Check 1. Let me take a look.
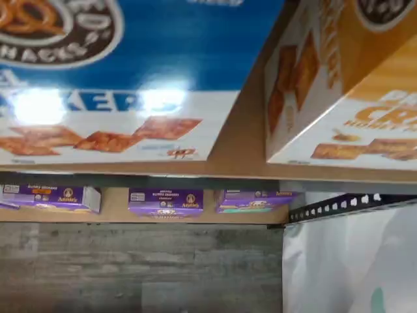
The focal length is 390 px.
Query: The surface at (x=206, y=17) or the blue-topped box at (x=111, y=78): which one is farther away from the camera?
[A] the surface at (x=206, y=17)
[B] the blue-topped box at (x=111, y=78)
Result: B
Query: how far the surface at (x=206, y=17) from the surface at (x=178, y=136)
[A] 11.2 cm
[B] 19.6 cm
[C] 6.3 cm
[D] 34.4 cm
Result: A
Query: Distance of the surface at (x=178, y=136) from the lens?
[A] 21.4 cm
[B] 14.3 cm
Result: A
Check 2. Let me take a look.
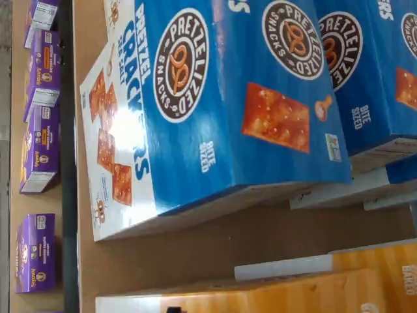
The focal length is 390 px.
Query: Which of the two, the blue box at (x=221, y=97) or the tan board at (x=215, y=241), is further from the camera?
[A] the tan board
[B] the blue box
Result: A
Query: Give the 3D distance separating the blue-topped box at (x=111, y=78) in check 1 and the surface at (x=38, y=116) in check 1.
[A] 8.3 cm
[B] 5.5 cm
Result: B
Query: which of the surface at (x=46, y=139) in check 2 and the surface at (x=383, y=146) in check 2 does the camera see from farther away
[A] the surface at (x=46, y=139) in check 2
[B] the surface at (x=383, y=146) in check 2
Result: A
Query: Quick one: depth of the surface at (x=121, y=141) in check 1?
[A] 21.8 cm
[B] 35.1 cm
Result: A
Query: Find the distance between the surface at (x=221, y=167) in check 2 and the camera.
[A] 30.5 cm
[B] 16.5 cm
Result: B
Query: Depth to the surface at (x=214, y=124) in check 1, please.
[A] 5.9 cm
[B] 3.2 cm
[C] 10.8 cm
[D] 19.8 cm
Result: D
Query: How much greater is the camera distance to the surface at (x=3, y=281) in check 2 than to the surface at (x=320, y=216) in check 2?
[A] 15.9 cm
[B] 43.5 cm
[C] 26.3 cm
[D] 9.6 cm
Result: B
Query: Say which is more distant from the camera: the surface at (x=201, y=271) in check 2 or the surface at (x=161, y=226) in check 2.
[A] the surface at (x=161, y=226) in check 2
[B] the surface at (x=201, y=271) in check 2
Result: B
